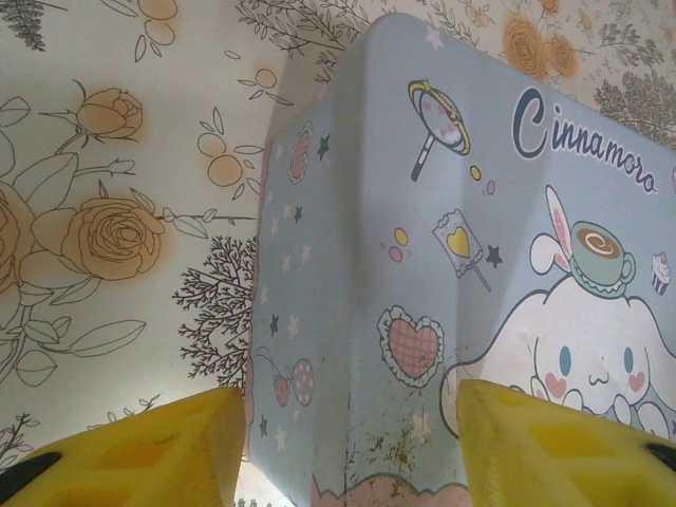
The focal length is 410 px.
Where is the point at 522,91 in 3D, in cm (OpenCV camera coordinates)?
(5.1, -4.6, 11.6)

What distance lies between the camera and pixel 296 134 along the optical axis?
130 millimetres

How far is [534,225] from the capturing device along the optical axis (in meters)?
0.114

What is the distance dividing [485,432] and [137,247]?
11.2 cm

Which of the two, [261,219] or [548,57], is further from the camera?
[548,57]

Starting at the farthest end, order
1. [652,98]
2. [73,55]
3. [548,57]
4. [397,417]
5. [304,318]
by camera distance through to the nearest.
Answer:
[652,98] > [548,57] > [73,55] > [304,318] > [397,417]

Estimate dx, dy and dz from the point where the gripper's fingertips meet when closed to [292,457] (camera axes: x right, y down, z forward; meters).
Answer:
(-0.014, 0.017, 0.009)

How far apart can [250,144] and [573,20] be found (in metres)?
0.270

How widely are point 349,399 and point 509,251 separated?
0.059 m

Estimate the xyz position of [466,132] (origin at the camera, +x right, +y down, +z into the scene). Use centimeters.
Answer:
(3.1, -3.1, 10.3)

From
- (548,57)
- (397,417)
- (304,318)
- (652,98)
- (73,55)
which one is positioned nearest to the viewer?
(397,417)

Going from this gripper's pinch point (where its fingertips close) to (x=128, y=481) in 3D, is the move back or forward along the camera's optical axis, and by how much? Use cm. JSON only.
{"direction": "back", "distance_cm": 3.5}

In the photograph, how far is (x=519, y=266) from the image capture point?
0.359ft

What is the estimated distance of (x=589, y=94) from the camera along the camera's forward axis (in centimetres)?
28.8

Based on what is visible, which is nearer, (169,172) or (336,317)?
(336,317)

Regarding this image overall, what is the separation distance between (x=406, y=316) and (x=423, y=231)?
1.9 centimetres

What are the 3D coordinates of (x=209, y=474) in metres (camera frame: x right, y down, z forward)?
(-0.023, 0.039, 0.072)

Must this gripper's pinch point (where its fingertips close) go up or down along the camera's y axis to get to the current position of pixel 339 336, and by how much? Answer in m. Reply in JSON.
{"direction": "up", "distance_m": 0.017}

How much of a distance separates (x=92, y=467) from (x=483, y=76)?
0.119 meters

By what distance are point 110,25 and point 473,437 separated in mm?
160

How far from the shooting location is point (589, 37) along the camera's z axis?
298mm

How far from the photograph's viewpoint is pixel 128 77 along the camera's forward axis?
135mm

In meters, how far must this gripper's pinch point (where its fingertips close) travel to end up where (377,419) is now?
0.013

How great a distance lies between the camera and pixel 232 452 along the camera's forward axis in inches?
3.39

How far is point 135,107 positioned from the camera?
0.443ft

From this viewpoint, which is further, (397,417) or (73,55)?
(73,55)

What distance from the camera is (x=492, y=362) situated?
0.331 ft
